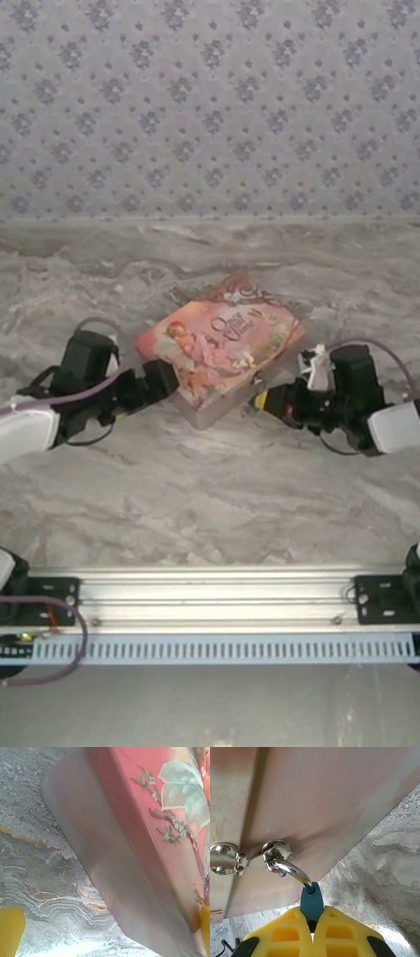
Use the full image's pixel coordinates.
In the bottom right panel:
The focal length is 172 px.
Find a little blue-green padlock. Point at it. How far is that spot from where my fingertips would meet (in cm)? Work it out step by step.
Where the fingertips would meet: at (312, 916), depth ≈ 9.4 cm
Little blue-green padlock: at (311, 898), depth ≈ 8.9 cm
Ahead = object depth − fingertip depth = 8.9 − 9.4 = -0.5 cm
Right of the fingertips ≈ 0.0 cm
Down from the fingertips ≈ -1.1 cm
Straight-line distance = √(ahead² + right² + down²) = √((-0.5)² + 0.0² + (-1.1)²) = 1.2 cm
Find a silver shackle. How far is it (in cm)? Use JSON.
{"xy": [295, 870], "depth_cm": 7.7}
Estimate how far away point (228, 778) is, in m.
0.042
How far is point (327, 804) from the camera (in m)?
0.066
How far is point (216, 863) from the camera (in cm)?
6.8
